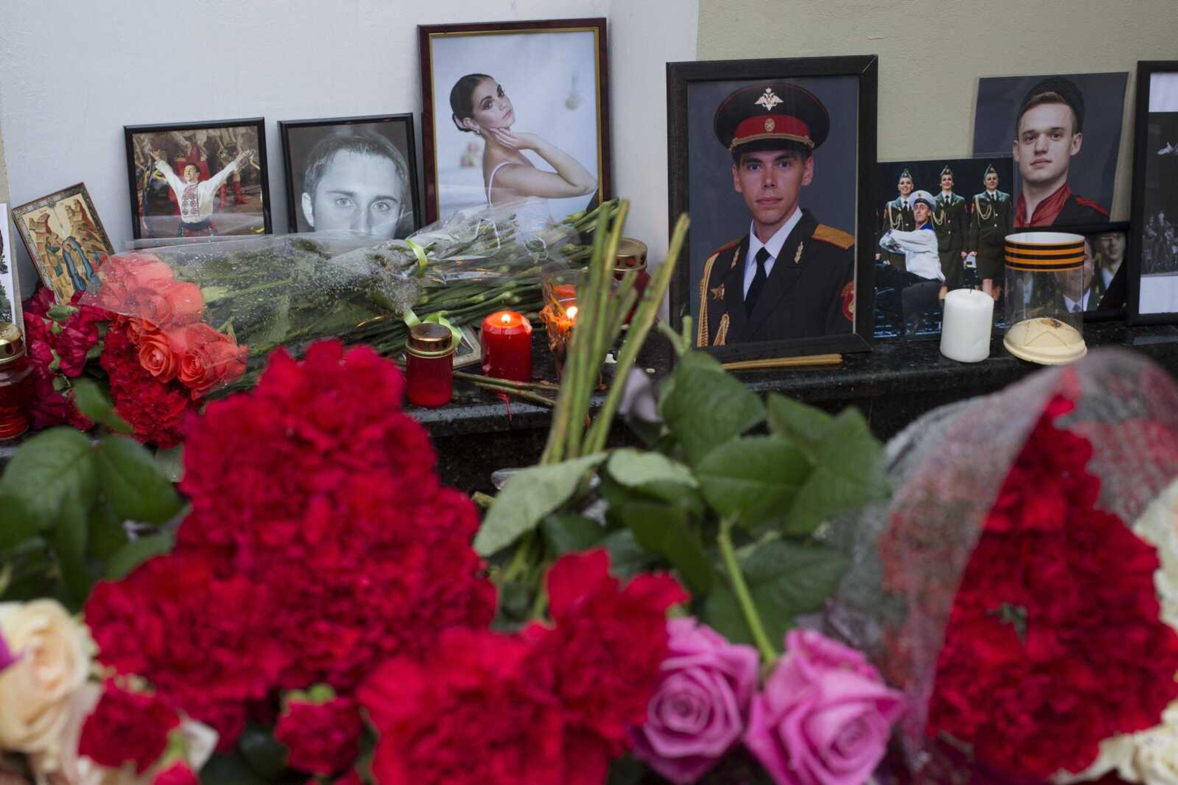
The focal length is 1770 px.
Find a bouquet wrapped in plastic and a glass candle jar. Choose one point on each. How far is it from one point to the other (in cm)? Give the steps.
Bouquet wrapped in plastic: pixel (318, 290), depth ≈ 181.8 cm
Glass candle jar: pixel (1045, 297), depth ≈ 195.1 cm
Gap in the image plane ≈ 78.1 cm
Depth gap = 195.1 - 181.8 = 13.3 cm
Straight-line distance = √(gap in the image plane² + depth gap²) = √(78.1² + 13.3²) = 79.2 cm
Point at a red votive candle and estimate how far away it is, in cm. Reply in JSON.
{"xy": [429, 365], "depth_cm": 181.1}
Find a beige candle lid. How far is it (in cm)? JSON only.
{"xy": [1045, 341], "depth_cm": 192.5}
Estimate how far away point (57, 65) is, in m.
1.924
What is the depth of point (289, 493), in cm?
99.3
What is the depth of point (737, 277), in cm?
191.3
